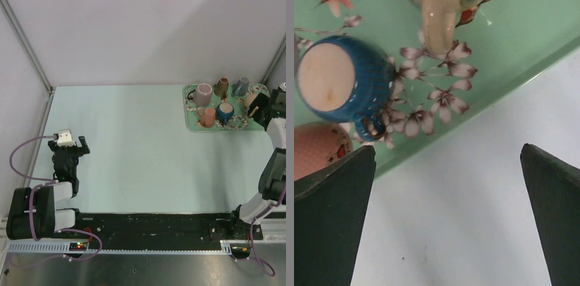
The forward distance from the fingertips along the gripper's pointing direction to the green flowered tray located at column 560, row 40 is 134 millimetres.
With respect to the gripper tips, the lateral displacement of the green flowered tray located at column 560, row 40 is 103 millimetres to the right.
